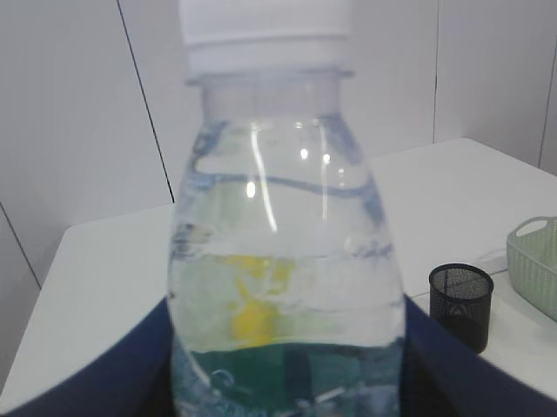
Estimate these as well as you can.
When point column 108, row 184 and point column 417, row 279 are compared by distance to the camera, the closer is point column 417, row 279.
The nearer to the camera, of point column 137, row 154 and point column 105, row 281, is point column 105, row 281.
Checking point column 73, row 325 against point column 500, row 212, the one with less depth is point column 73, row 325.
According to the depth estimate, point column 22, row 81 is 0.938 m from the camera.
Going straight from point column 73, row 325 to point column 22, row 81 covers 0.540 m.
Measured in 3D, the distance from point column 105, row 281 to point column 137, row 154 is 0.333 m.
